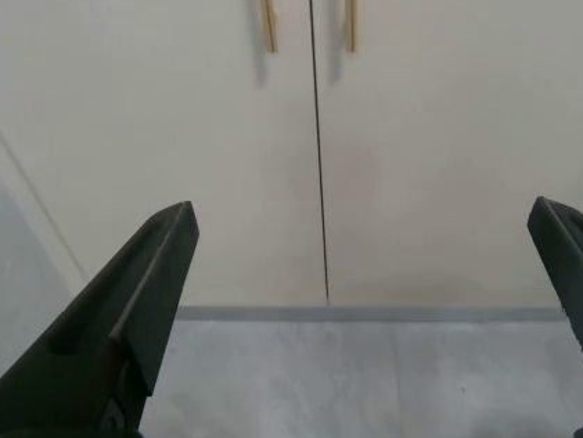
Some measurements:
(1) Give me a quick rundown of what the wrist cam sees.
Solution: Two pale doors fill most of the view, meeting at a dark vertical gap, with a gold-toned handle on each near the top. Below them is a grey surface. Dark gripper fingers come in from the left and right edges.
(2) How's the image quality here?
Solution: It's a bit soft and low on detail, but bright enough to make out the main shapes.
(3) What's the z-distance of the spot at (x=243, y=28) from the camera? (Unit: centimeters) No need to be exact.
Solution: 48 cm
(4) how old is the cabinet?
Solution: Can't tell from the photo.
(5) What distance is the double cabinet doors at pixel (x=312, y=132) from the camera at? (Unit: centimeters) No need to be exact.
Solution: 55 cm
